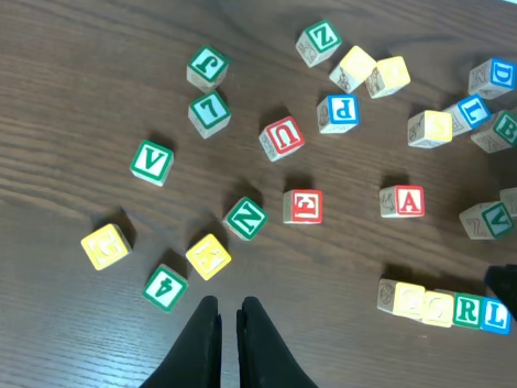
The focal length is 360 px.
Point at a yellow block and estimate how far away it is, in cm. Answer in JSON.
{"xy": [208, 256], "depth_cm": 31.5}
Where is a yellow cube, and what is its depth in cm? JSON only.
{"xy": [106, 244], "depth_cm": 30.6}
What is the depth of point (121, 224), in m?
0.339
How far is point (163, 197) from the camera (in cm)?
34.8
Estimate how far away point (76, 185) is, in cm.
33.9
